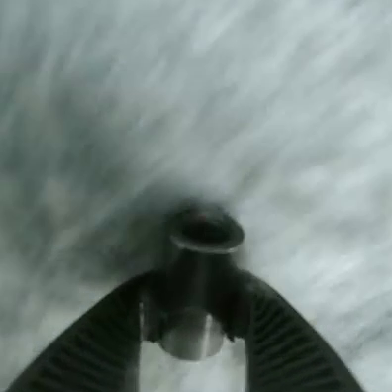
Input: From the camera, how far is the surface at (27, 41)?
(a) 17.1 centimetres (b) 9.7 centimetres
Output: (b) 9.7 centimetres
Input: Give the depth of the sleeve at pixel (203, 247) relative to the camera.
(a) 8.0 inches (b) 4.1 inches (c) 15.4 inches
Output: (b) 4.1 inches
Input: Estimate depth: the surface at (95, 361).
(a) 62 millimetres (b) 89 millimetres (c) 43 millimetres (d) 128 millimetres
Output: (b) 89 millimetres
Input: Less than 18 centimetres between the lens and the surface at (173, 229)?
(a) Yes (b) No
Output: (a) Yes
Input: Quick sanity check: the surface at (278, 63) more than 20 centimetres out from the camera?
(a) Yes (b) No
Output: (b) No
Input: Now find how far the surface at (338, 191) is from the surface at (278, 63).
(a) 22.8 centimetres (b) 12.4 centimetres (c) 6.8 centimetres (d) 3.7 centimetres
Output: (d) 3.7 centimetres
